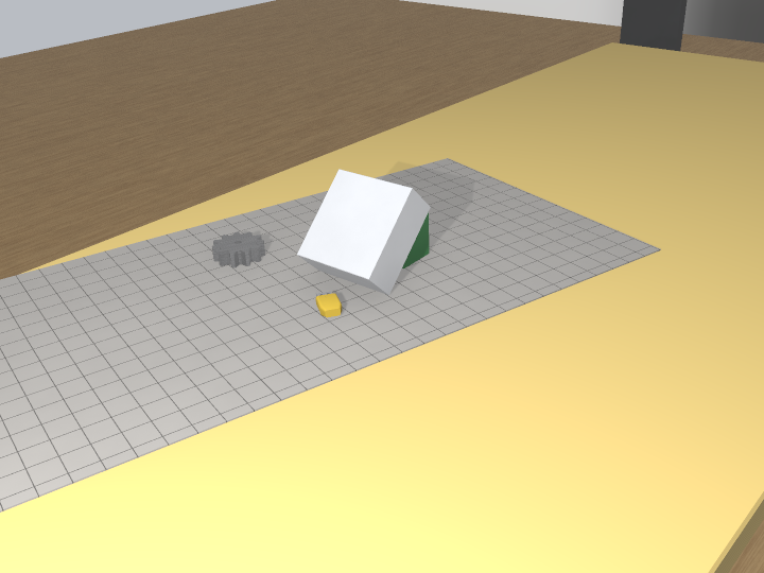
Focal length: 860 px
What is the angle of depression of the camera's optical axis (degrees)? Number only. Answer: 28
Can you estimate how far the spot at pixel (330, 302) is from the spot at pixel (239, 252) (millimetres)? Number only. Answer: 132
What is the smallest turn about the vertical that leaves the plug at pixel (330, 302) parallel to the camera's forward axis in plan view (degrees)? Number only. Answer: 15
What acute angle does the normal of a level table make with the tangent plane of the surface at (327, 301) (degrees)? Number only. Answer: 88
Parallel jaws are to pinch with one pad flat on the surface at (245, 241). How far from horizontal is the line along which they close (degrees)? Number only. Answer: 89
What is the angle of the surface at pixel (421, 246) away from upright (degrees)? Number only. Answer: 0
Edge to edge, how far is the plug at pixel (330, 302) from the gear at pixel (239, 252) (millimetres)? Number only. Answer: 98
